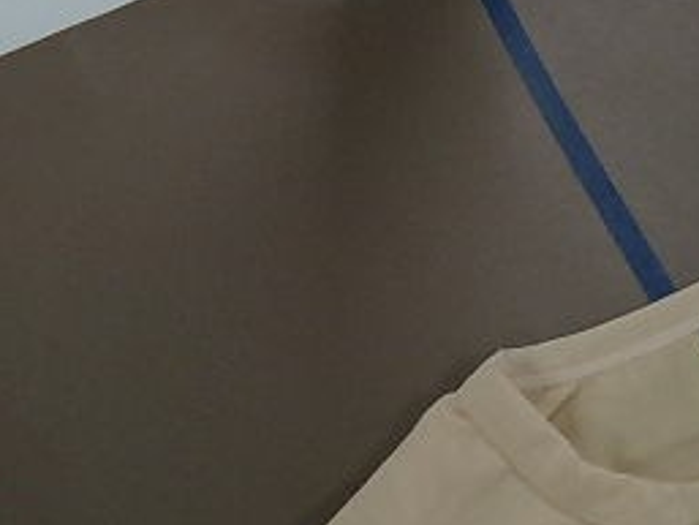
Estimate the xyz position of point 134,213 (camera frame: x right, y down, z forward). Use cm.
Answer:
(-8.0, -1.8, 47.1)

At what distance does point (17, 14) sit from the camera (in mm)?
650

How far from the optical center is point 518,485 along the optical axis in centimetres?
40.9

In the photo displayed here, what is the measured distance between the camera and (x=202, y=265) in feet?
1.504

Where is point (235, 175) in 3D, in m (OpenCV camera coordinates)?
(-0.043, -0.033, 0.473)

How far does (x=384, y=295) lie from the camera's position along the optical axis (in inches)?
17.55

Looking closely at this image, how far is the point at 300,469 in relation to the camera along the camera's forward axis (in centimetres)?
42.3

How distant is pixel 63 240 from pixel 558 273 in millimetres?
183

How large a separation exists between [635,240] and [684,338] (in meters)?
0.040

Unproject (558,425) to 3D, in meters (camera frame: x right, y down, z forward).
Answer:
(0.070, 0.055, 0.419)

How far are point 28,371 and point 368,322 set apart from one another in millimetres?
123

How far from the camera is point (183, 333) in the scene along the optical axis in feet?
1.472

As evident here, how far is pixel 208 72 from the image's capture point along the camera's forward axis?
49.3 cm

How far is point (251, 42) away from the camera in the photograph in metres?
0.497

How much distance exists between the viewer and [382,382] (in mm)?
432
